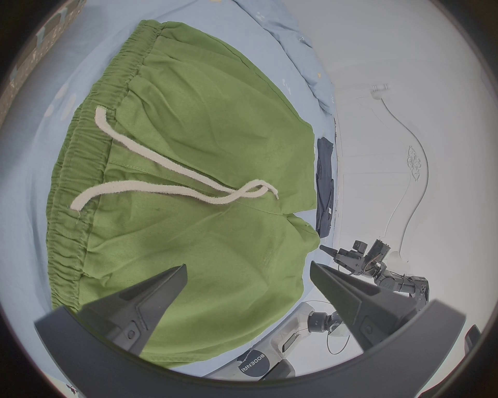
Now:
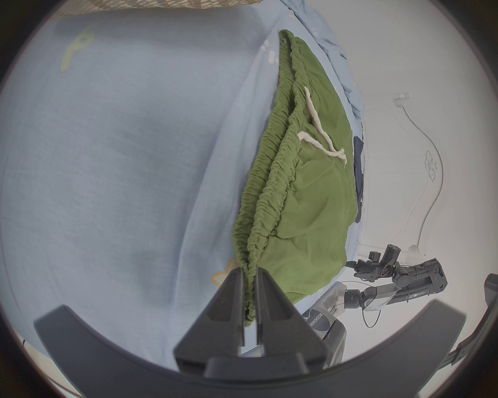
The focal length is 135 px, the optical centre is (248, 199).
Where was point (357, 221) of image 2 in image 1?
[325, 236]
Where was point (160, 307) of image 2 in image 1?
out of view
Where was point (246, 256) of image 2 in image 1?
moved
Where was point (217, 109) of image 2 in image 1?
out of view
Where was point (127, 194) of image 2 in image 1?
out of view
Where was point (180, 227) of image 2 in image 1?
out of view
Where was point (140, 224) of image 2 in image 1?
out of view
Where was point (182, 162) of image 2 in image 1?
out of view
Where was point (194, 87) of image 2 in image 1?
out of view
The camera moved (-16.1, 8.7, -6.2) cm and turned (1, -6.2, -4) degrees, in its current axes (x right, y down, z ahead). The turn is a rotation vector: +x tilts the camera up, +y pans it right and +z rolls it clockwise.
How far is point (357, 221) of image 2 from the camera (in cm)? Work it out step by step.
Same point in image 1: (325, 236)
Lens distortion: too large to triangulate
Depth ≈ 55.6 cm
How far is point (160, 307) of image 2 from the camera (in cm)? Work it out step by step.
Same point in image 1: out of view, so can't triangulate
Depth ≈ 6.2 cm
